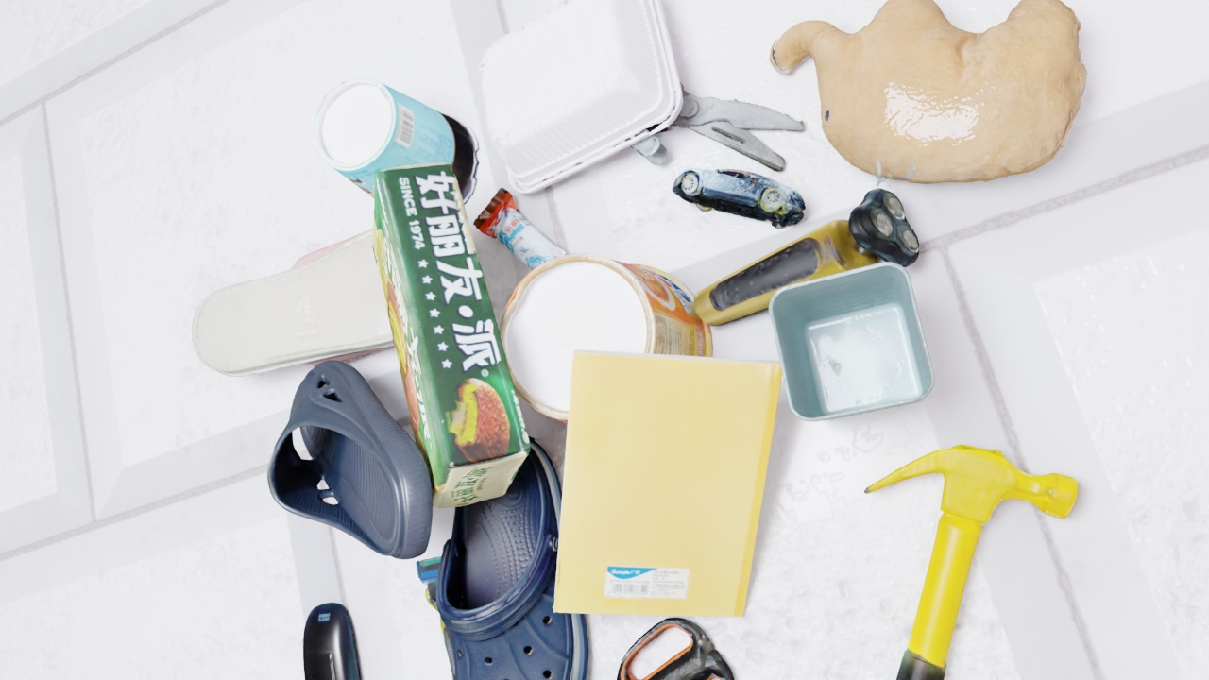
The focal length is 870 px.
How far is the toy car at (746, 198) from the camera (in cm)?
67.2
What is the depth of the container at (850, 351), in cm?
59.6
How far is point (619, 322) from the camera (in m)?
0.608
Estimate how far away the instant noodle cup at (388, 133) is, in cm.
74.9
